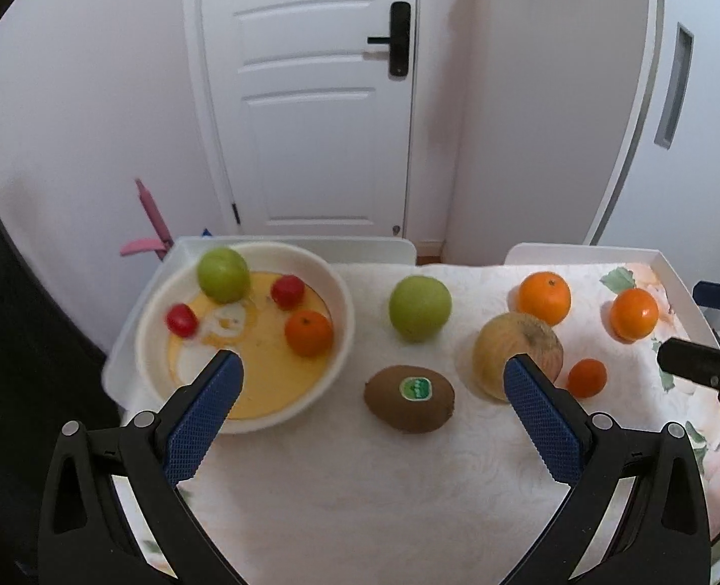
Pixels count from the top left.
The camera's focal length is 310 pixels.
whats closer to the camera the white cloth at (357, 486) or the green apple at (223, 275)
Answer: The white cloth, it seems.
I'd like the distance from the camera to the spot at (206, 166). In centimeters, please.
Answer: Looks like 107.7 centimeters.
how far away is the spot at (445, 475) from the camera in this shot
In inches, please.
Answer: 7.3 inches or so.
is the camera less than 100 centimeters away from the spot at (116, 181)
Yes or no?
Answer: Yes.
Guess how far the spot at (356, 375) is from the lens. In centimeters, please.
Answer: It's 24.6 centimeters away.
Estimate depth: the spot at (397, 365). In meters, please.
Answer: 0.227 meters, roughly.
